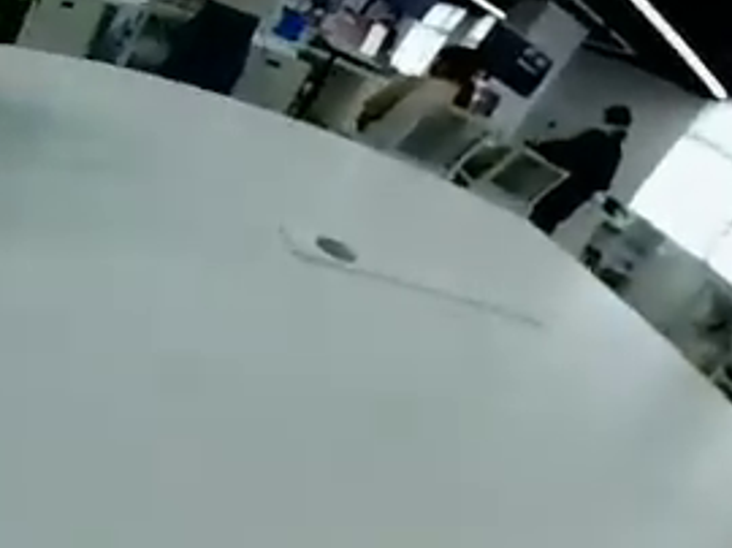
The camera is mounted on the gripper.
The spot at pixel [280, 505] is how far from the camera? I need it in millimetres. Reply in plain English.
From where the picture was taken, the spot at pixel [280, 505] is about 201 millimetres away.
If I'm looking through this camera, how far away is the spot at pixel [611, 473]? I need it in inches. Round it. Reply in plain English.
The spot at pixel [611, 473] has a depth from the camera of 13 inches.
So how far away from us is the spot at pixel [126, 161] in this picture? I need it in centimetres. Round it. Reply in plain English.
Looking through the camera, the spot at pixel [126, 161] is about 44 centimetres away.
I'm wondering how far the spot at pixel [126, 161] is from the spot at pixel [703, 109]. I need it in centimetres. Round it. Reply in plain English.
Going straight from the spot at pixel [703, 109] to the spot at pixel [126, 161] covers 548 centimetres.
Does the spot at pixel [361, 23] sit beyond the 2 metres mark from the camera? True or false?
True.
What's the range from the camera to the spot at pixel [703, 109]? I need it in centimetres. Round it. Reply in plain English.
The spot at pixel [703, 109] sits 461 centimetres from the camera.
